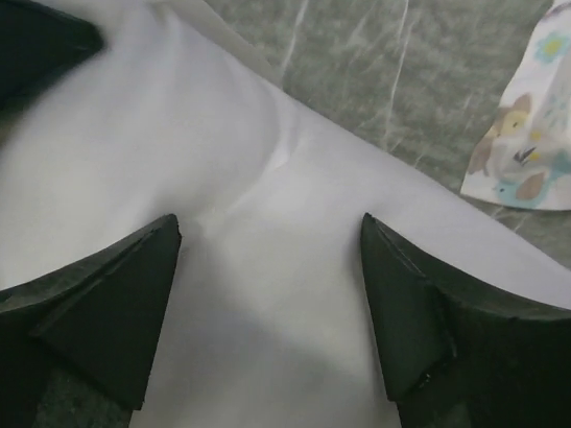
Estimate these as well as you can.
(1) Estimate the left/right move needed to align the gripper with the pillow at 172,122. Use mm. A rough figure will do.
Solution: 40 millimetres to the left
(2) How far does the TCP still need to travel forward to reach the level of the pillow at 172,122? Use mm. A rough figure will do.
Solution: around 42 millimetres
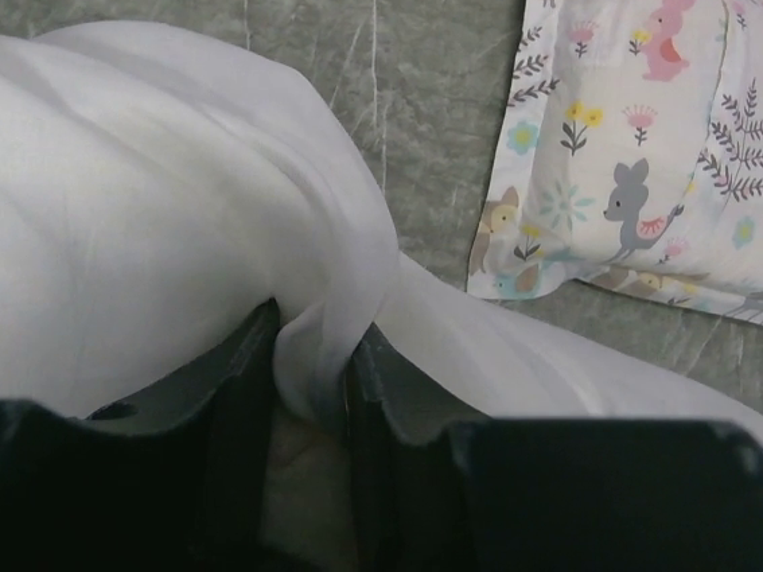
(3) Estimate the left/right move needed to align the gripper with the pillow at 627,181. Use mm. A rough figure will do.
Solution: 221 millimetres to the right
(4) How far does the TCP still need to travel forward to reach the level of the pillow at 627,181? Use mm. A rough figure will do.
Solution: around 207 millimetres
